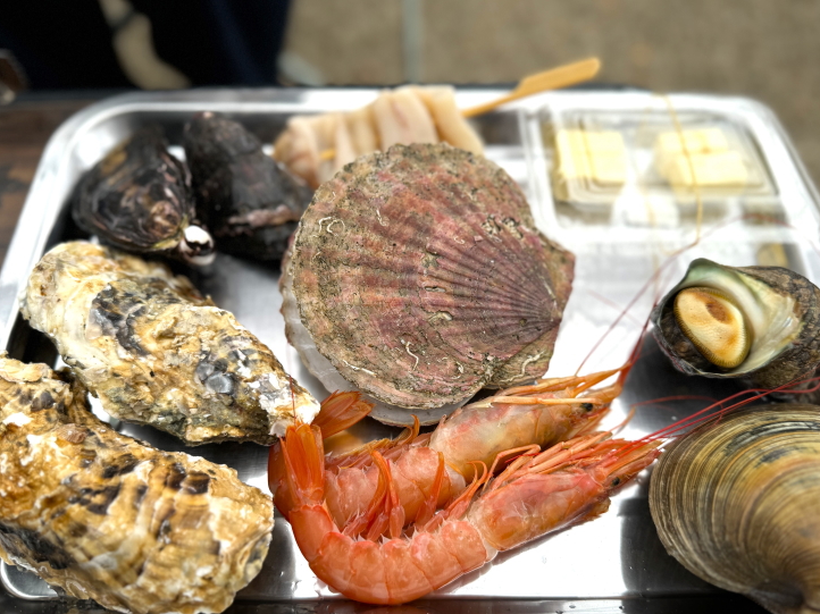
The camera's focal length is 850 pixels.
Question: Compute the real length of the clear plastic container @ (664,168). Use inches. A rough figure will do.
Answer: Around 5 in

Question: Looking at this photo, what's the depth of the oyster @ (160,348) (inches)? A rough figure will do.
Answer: Around 12 in

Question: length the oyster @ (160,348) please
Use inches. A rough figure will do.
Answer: Around 5 in

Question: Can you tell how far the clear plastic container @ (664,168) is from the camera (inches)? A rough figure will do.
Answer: Around 16 in

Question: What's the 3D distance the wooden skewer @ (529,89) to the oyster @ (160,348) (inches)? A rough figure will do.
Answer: Around 9 in

